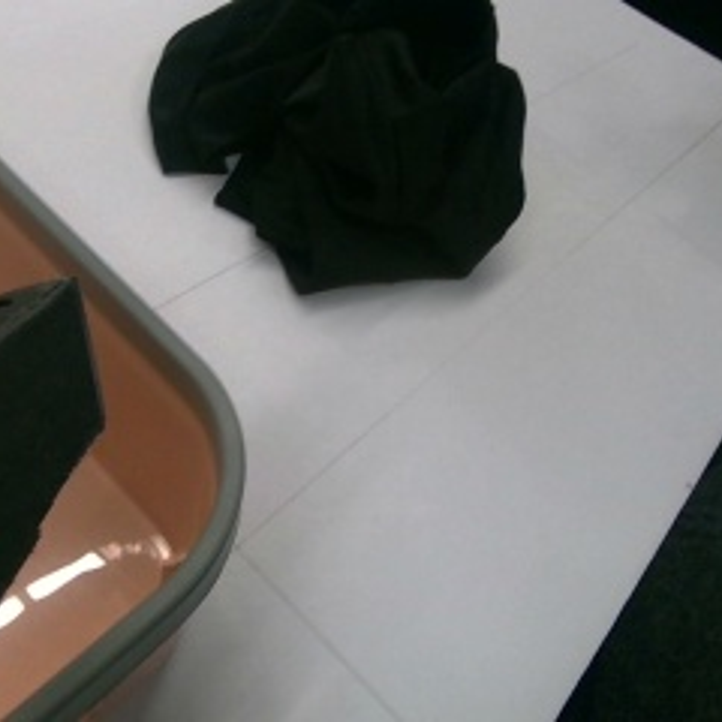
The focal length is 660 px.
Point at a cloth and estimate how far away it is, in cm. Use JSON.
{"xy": [362, 136], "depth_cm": 24.7}
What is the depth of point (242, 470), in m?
0.13
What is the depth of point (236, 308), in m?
0.26
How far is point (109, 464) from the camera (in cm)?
20.0
